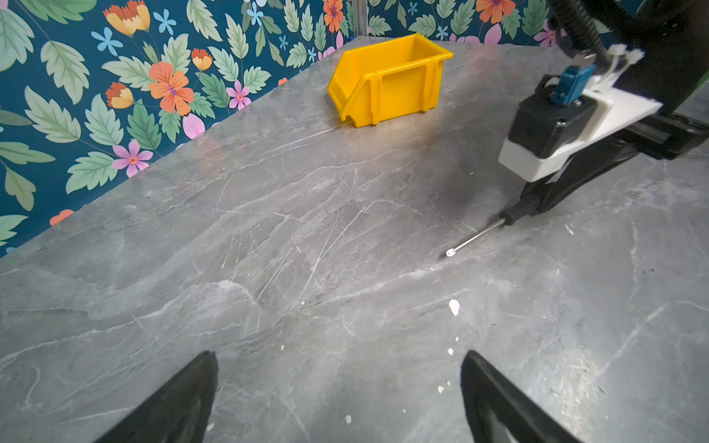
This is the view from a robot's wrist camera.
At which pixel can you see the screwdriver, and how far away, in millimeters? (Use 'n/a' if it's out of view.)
(476, 235), 259 millimeters

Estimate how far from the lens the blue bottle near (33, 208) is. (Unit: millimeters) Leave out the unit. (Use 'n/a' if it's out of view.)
n/a

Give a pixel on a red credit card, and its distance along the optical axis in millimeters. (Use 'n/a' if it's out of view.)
n/a

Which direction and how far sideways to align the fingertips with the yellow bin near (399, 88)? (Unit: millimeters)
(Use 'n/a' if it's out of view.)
right by 95

